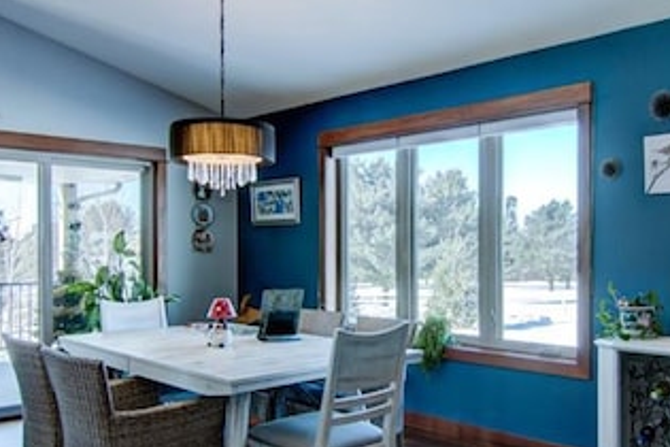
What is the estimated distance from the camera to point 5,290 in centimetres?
537

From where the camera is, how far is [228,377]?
261 cm

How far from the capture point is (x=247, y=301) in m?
6.17

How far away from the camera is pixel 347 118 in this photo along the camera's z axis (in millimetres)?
5487

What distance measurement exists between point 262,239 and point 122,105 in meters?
1.64

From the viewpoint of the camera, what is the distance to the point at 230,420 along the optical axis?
8.93ft

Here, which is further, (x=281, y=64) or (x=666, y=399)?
(x=281, y=64)

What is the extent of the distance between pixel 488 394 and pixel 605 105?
1.94 metres

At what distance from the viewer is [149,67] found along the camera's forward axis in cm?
571

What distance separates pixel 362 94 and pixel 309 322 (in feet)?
6.73

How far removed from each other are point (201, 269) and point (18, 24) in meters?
2.42

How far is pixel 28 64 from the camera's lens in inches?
214

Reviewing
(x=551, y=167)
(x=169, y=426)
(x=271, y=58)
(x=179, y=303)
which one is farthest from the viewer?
(x=179, y=303)

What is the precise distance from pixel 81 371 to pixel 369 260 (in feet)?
9.84

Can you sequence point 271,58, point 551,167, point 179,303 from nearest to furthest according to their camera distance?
point 551,167 → point 271,58 → point 179,303

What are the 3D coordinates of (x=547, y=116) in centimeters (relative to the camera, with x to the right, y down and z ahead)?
(131, -65, 408)

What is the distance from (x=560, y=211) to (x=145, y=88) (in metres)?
3.78

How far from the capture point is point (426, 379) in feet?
15.3

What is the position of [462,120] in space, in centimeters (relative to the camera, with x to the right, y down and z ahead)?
(87, -69, 453)

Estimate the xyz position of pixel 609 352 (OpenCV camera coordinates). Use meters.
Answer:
(1.33, 0.62, 3.13)

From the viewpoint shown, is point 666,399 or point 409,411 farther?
point 409,411

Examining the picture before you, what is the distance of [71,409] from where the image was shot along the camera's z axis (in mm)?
2736

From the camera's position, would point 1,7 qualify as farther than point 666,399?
Yes
